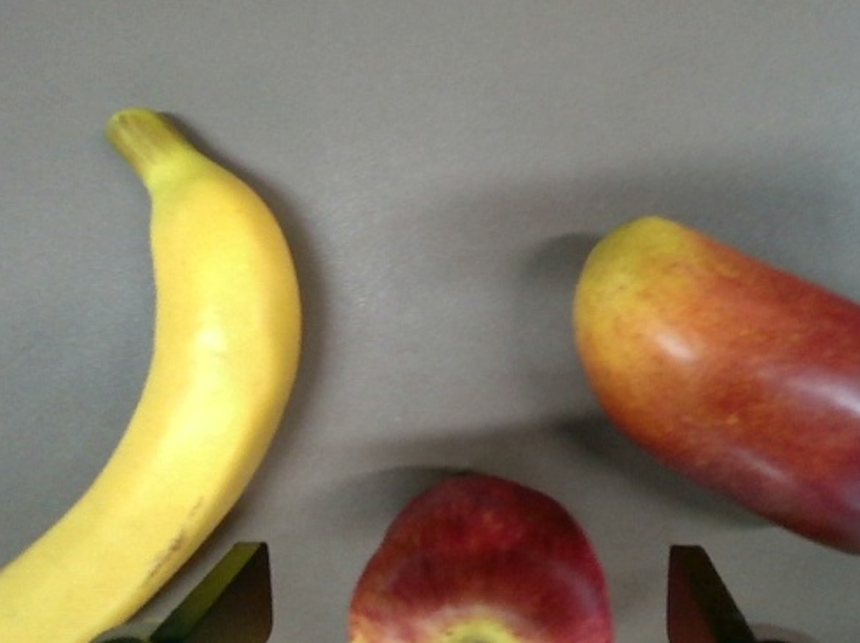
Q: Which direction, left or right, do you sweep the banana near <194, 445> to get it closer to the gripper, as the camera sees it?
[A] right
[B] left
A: A
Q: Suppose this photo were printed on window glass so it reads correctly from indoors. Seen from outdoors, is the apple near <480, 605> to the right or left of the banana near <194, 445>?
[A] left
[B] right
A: A
